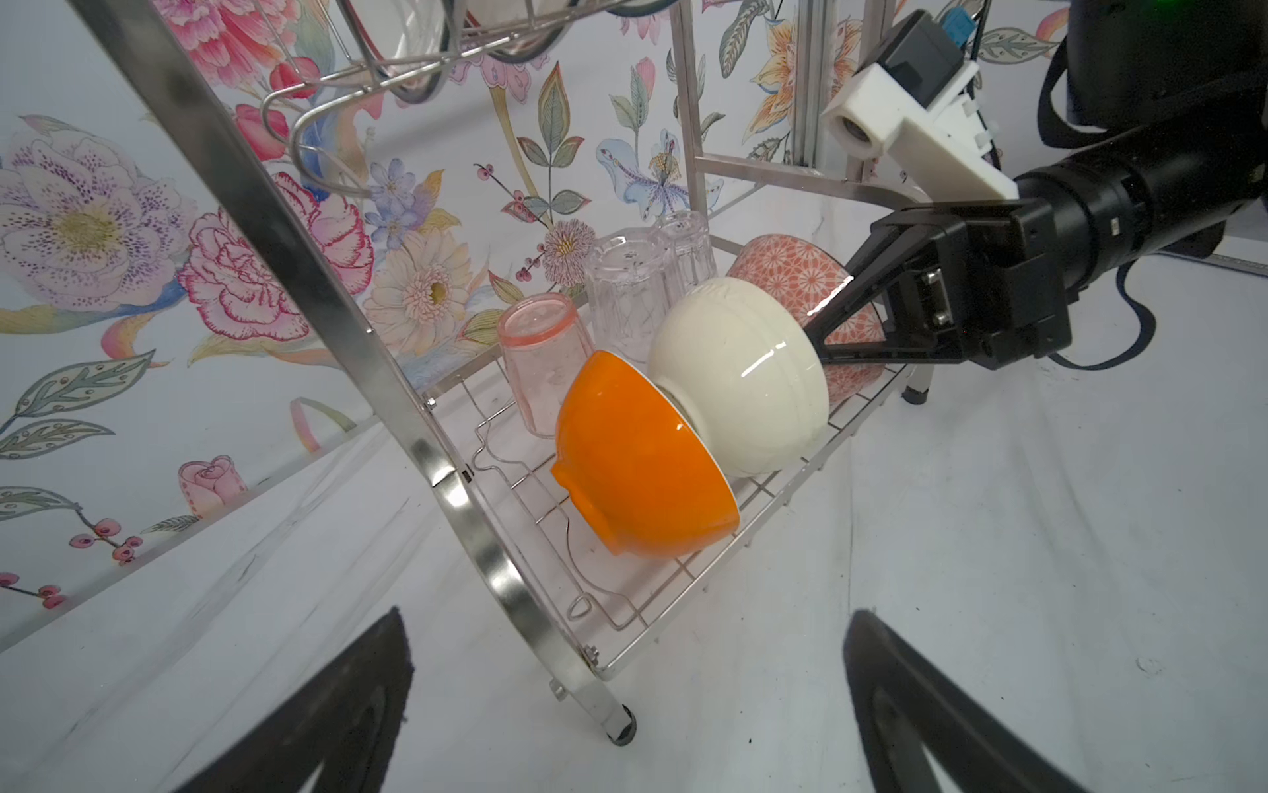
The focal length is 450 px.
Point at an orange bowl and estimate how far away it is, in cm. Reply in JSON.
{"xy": [636, 469], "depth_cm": 20.3}
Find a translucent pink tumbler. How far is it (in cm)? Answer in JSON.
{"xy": [543, 337], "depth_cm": 29.5}
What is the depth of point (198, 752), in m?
0.276
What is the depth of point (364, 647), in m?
0.082
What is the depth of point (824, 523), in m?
0.300
